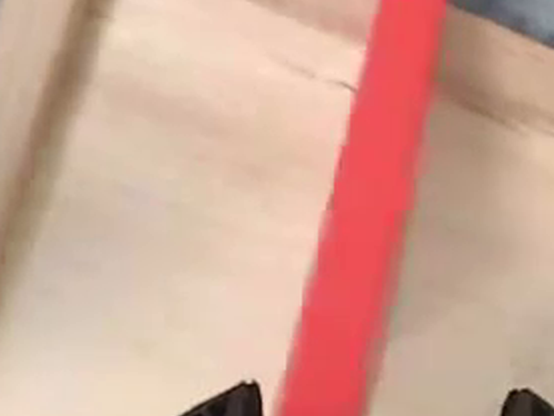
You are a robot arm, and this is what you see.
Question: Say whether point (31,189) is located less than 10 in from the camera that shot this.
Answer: Yes

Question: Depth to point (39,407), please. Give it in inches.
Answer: 6.1 in

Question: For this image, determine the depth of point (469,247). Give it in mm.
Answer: 150 mm

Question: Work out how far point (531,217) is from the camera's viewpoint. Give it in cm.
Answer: 14.9 cm

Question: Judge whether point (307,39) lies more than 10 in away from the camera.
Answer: No

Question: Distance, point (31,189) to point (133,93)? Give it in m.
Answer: 0.022 m

